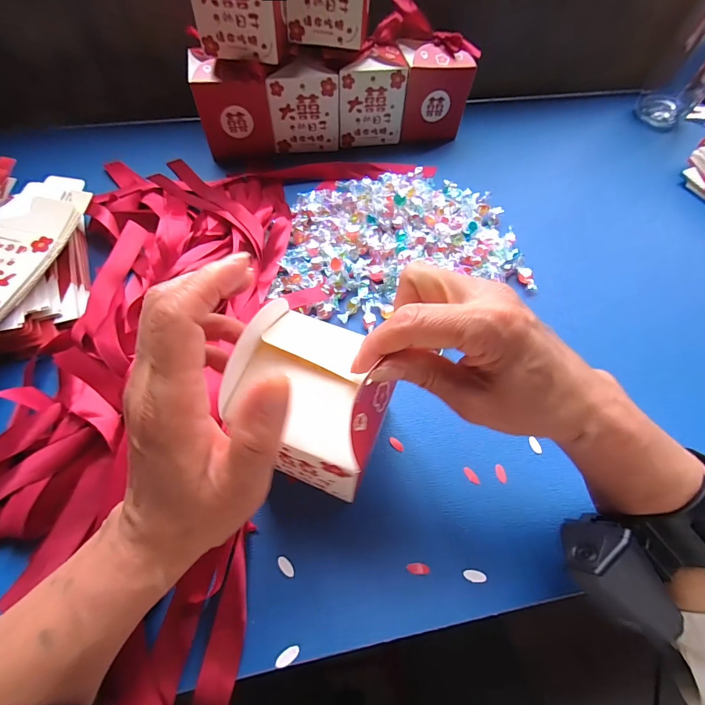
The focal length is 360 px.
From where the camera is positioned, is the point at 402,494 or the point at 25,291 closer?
the point at 402,494

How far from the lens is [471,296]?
0.174 metres

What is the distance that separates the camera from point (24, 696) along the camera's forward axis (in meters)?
0.147

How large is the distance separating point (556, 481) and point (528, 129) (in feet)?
2.225

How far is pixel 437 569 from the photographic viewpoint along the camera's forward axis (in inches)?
9.05

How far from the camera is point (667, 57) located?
51.6 cm

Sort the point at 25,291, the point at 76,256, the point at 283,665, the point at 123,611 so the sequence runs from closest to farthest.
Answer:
1. the point at 123,611
2. the point at 283,665
3. the point at 25,291
4. the point at 76,256

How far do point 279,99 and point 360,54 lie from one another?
10.5cm

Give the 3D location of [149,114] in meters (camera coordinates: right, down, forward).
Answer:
(-0.286, -0.335, 0.509)

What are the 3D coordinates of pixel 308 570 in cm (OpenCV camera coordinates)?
(-2.8, 13.9, 23.0)

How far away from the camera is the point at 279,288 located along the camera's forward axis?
1.110 feet

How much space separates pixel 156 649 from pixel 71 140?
2.098 ft

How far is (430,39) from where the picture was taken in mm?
439

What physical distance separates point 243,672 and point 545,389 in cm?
21.8

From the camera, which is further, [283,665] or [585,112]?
[585,112]

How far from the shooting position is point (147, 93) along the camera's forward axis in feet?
1.615

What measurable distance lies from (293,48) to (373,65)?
0.299 feet

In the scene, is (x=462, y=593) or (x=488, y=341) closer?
(x=488, y=341)

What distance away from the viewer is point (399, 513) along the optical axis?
251 mm

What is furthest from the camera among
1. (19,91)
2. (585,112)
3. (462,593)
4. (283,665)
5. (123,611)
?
(585,112)

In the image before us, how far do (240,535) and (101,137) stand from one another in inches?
24.03

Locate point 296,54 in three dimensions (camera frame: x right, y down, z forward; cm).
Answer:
(-6.0, -32.2, 39.1)

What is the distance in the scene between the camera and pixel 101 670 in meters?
0.169
